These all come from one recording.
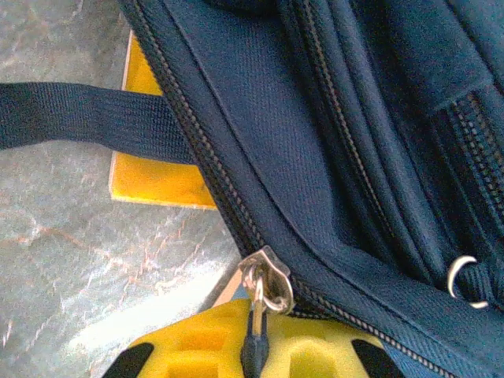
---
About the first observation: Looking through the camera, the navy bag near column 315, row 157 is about 9.5 cm away.
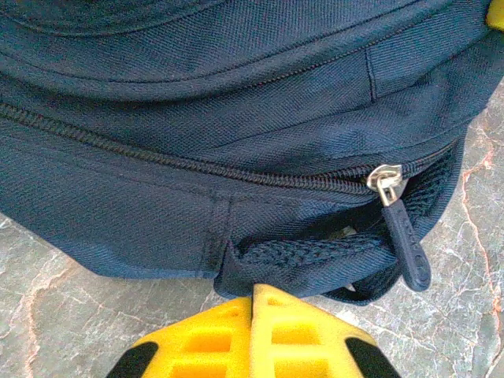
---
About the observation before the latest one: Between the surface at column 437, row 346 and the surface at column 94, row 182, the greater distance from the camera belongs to the surface at column 94, row 182.
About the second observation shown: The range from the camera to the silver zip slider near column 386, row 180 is 10.8 cm.
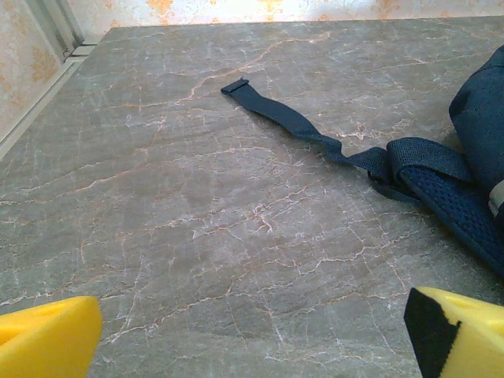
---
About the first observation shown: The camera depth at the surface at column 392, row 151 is 9.1 cm.
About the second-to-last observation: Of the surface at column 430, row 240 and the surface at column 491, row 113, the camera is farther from the surface at column 491, row 113.
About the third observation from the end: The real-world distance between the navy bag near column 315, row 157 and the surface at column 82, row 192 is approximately 11.1 cm.
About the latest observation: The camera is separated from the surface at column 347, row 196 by 20.9 cm.
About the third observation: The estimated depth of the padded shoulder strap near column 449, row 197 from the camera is 17.2 cm.
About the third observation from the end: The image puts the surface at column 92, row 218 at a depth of 14.9 cm.
